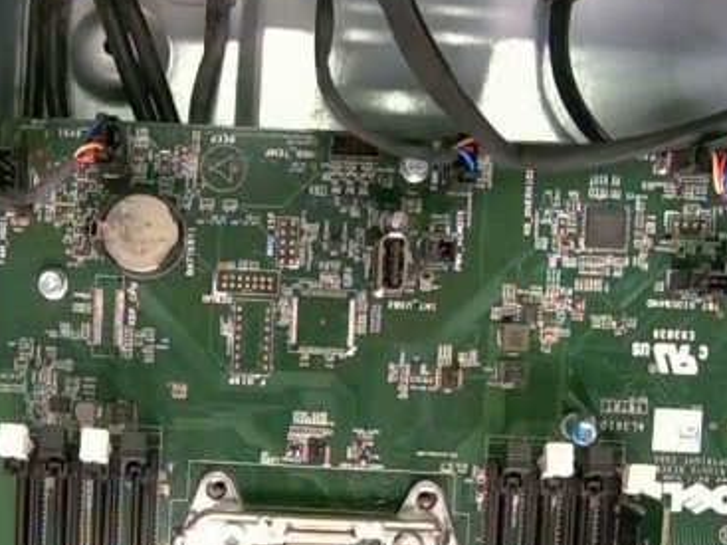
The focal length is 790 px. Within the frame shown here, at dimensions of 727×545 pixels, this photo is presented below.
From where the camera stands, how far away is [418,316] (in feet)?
0.701

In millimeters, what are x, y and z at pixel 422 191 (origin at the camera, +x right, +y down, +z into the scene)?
(16, -21, 217)

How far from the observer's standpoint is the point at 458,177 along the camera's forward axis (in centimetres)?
20.6

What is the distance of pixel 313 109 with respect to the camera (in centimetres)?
23.1

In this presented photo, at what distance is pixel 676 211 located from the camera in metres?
0.222

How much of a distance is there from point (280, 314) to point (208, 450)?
4.2 cm

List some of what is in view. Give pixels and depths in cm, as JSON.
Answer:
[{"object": "motherboard", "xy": [458, 335], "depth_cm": 21.4}]

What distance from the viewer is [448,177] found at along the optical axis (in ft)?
0.712

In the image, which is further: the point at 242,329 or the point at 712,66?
the point at 712,66

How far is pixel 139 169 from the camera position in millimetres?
211

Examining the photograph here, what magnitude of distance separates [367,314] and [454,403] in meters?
0.034

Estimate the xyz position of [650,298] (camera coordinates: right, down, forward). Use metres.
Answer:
(0.077, 0.007, 0.219)

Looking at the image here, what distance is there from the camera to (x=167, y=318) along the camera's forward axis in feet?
0.682

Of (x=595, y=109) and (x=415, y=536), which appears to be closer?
(x=415, y=536)

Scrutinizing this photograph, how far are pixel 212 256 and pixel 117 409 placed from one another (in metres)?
0.048

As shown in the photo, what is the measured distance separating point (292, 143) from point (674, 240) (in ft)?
0.349

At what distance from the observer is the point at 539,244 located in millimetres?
218

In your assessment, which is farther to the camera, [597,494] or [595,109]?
[595,109]
